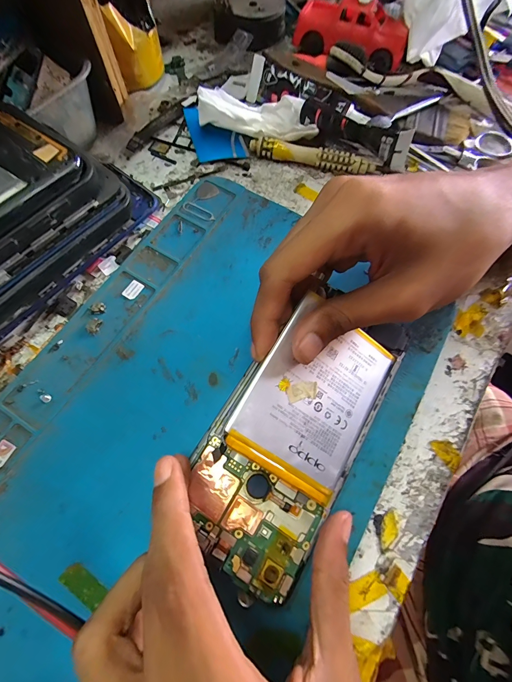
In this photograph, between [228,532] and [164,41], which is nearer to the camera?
[228,532]

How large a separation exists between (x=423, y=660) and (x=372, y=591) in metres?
0.304

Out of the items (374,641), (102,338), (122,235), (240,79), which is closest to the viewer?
(374,641)

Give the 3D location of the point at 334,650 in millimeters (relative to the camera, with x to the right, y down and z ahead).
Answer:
(30, 118, 118)

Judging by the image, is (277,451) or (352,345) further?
(352,345)

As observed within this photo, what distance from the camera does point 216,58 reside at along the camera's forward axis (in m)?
0.279

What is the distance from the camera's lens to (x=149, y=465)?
0.530ft

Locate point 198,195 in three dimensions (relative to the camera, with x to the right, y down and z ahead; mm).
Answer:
(-41, -106, 224)

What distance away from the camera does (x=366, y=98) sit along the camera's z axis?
248 millimetres

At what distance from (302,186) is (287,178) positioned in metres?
0.014

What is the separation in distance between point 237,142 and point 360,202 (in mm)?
174

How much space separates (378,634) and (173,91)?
387 mm

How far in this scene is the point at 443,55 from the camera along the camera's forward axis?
0.275 meters

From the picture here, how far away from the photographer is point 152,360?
0.181 metres

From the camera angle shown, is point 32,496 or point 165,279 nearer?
point 32,496

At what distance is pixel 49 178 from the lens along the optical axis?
0.476ft

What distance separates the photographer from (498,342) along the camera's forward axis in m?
0.189

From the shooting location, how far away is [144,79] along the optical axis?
24.9cm

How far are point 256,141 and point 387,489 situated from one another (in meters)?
0.248

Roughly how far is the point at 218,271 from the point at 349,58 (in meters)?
0.217

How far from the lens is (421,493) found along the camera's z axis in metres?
0.159

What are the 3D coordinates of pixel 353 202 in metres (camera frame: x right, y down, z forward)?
(0.036, -0.052, 0.115)

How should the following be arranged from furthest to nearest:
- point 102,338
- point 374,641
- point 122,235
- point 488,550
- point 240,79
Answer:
point 488,550 → point 240,79 → point 122,235 → point 102,338 → point 374,641
